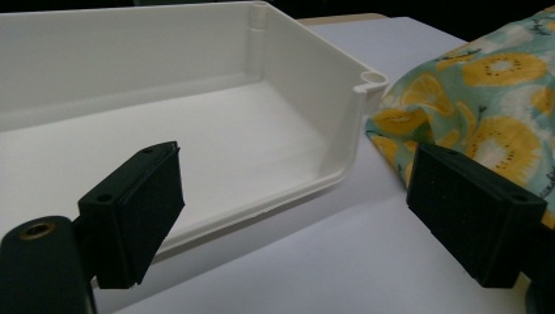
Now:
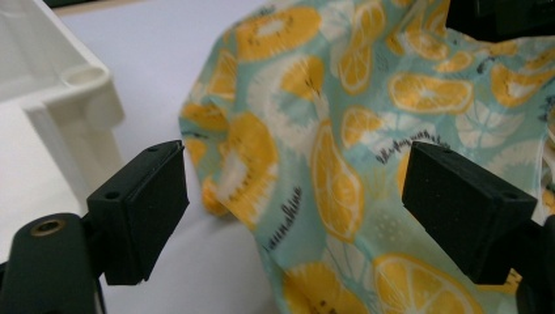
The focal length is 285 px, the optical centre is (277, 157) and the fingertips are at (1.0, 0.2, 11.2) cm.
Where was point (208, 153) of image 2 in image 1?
[400, 147]
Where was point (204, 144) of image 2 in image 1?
[393, 141]
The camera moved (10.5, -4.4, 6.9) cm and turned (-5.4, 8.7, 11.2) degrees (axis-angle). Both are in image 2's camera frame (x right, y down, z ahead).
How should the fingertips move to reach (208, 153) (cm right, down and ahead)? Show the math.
In image 1: (400, 147)
Lens distortion: small
With the camera's turn undone = (400, 147) rotated by (5.4, -8.7, -11.2) degrees = (346, 102)
Disparity in x = 346 - 208 = 138 px
Pixels from centre = 346 - 277 = 69 px
Depth = (focal length * move right - pixels from centre * move ahead) / disparity = (285 * 10.5 - 69 * 6.9) / 138 = (2992.5 - 476.1) / 138 = 2516.4 / 138 = 18.2 cm
Right of the camera = (x - centre x) * depth / focal length = (208 - 277) * 18.2 / 285 = -4.4 cm
Down from the camera = (y - centre y) * depth / focal length = (153 - 157) * 18.2 / 285 = -0.3 cm
From the fingertips = (right, down, depth) - fingertips = (-4.4, -0.3, 18.2) - (1.0, 0.2, 11.2) = (-5.4, -0.5, 7.0) cm
Between the fingers? no
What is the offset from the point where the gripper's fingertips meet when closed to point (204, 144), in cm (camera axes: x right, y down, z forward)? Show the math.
In image 1: (393, 141)
Lens distortion: small
With the camera's turn undone = (393, 141) rotated by (5.4, -8.7, -11.2) degrees = (339, 98)
Disparity in x = 339 - 204 = 135 px
Pixels from centre = 339 - 277 = 62 px
Depth = (focal length * move right - pixels from centre * move ahead) / disparity = (285 * 10.5 - 62 * 6.9) / 135 = (2992.5 - 427.8) / 135 = 2564.7 / 135 = 19.0 cm
Right of the camera = (x - centre x) * depth / focal length = (204 - 277) * 19.0 / 285 = -4.9 cm
Down from the camera = (y - centre y) * depth / focal length = (144 - 157) * 19.0 / 285 = -0.9 cm
From the fingertips = (right, down, depth) - fingertips = (-4.9, -0.9, 19.0) - (1.0, 0.2, 11.2) = (-5.9, -1.1, 7.8) cm
Between the fingers? no
